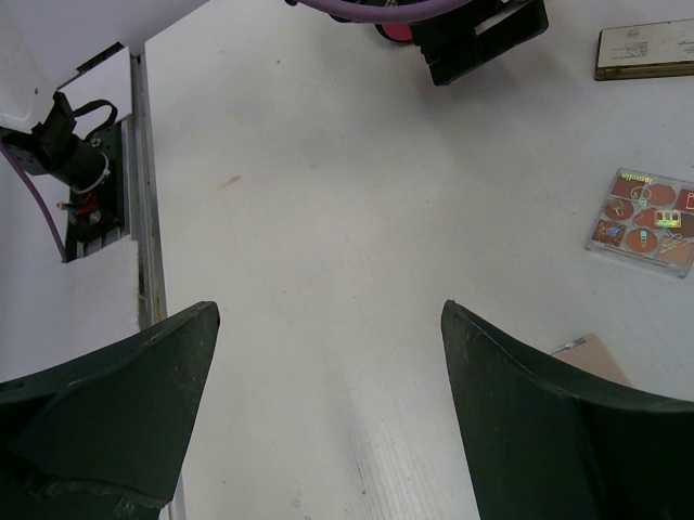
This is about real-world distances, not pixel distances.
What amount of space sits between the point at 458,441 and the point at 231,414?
0.196m

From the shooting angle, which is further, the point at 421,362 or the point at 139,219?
the point at 139,219

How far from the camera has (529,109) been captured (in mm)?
390

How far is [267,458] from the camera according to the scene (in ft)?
1.134

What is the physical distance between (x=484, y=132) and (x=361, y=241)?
0.154 meters

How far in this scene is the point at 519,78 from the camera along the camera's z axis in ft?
1.341

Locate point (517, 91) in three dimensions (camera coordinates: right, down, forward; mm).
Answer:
(163, -168, 403)

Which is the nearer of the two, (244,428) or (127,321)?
(244,428)

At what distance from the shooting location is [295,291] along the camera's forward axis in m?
0.403

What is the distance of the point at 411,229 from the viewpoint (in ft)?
1.262

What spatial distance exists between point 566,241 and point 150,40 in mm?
746

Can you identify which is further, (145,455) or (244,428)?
(244,428)

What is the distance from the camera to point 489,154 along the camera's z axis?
387 millimetres

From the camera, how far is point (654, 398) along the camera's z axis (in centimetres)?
7.3

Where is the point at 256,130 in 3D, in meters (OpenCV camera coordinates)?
(-0.112, -0.167, 0.520)

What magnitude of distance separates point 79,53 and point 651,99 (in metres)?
0.857

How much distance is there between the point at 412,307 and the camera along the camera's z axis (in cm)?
35.4

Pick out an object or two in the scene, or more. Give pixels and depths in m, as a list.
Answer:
- pink rectangular palette (591, 355): 0.283 m
- compact (650, 49): 0.358 m
- square palette (650, 220): 0.309 m
